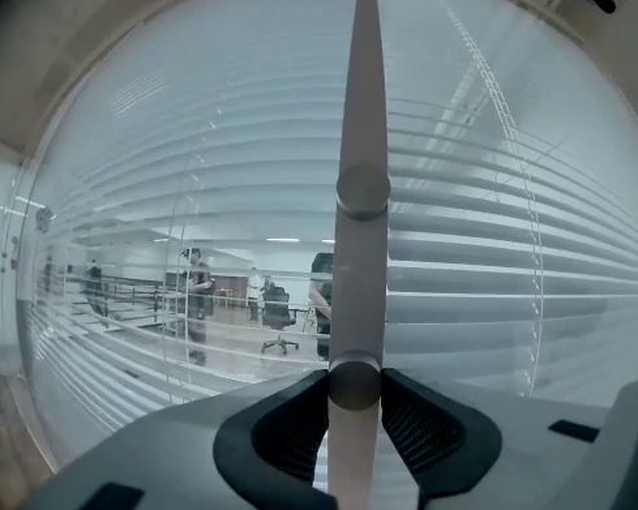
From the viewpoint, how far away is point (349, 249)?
94mm

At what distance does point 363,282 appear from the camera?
9.1cm

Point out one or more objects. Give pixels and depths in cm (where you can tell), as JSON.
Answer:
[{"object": "pale tilt wand", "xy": [358, 290], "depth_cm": 9.1}, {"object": "blinds", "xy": [549, 245]}]

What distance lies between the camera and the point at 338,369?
8.2 centimetres

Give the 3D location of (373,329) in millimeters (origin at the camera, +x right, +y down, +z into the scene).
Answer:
(26, 36, 87)

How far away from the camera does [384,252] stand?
91mm

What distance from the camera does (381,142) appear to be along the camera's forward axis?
0.320ft

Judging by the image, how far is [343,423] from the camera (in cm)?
8.1

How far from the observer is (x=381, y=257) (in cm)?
9.1

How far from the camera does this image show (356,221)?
0.095m

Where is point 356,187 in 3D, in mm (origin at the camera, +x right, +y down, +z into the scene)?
(17, -33, 91)

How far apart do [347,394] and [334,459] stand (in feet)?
0.165

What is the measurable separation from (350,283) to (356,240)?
2.1 centimetres
